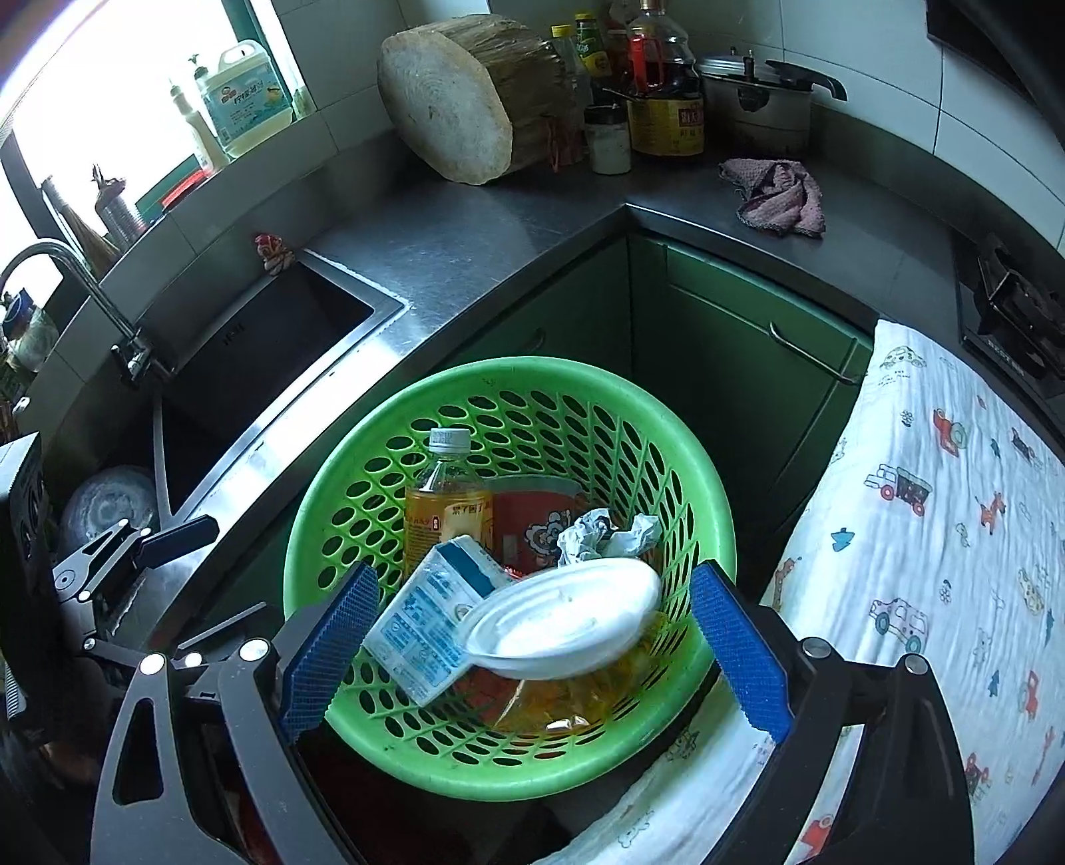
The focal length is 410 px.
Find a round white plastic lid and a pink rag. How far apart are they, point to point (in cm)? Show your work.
Round white plastic lid: pixel (445, 440), depth ≈ 28.2 cm
Pink rag: pixel (782, 193), depth ≈ 35.8 cm
Gap across the image ≈ 48.2 cm
Depth gap = 35.8 - 28.2 = 7.6 cm
Straight-line distance = sqrt(gap across the image^2 + depth gap^2) = sqrt(48.2^2 + 7.6^2) = 48.8 cm
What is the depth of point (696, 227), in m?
0.39
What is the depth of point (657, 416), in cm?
23.2
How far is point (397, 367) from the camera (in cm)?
34.7
